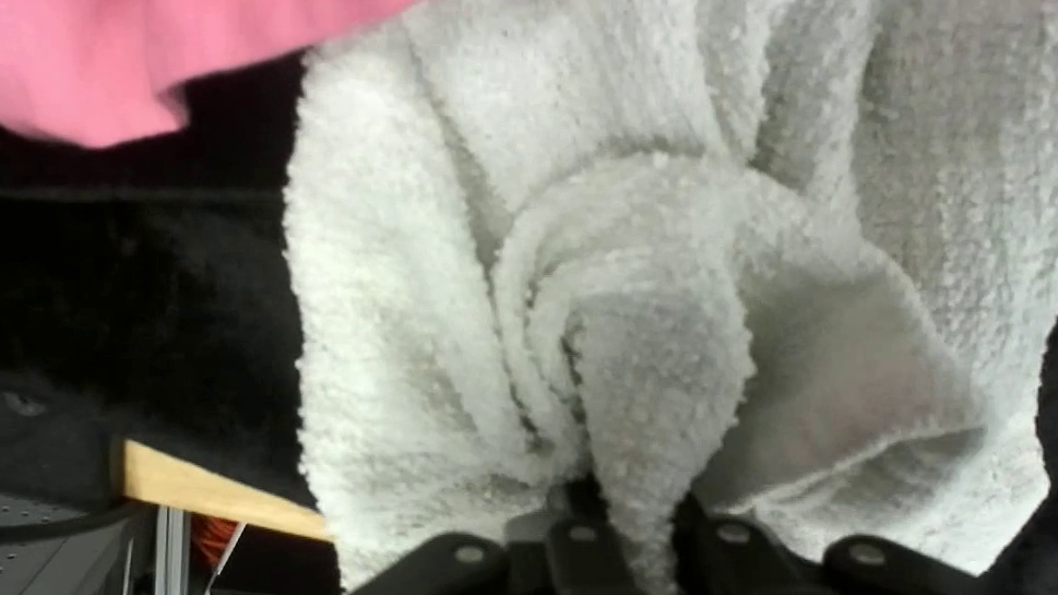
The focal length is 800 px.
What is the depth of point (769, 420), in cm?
14.4
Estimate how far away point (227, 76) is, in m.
0.15
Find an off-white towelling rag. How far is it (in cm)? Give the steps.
Pixel: (616, 268)
Opposite edges: (305, 333), (1048, 333)
Size in the image = 1048 - 305 = 743 px
Real size ≈ 12.7 cm
Depth = focal length * real size / size in the image = 800 * 12.7 / 743 = 13.7 cm
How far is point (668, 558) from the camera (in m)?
0.13
